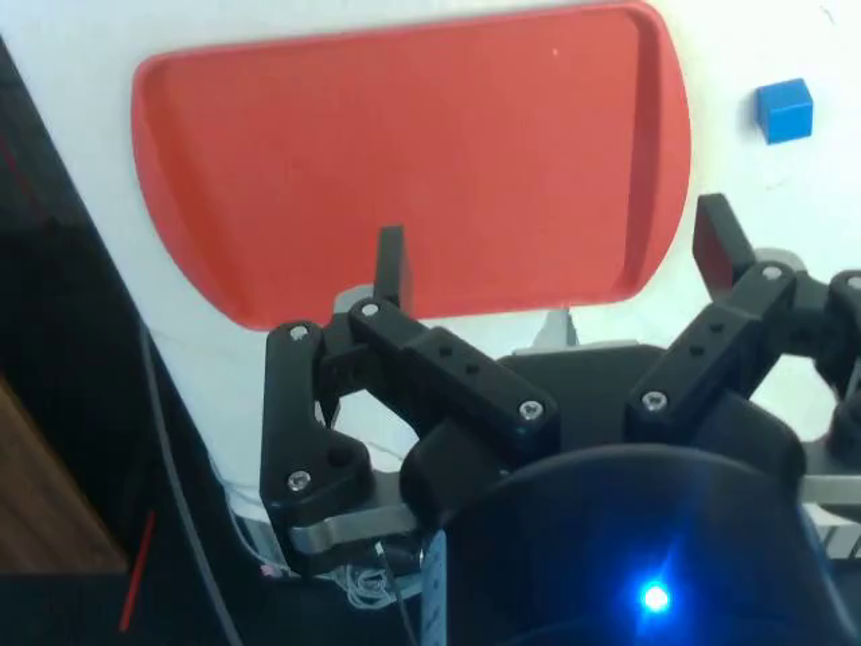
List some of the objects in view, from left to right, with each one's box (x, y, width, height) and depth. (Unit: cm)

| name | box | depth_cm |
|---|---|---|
| red tray | [132, 3, 558, 327] | 60.4 |
| blue cube | [756, 78, 58, 67] | 54.1 |

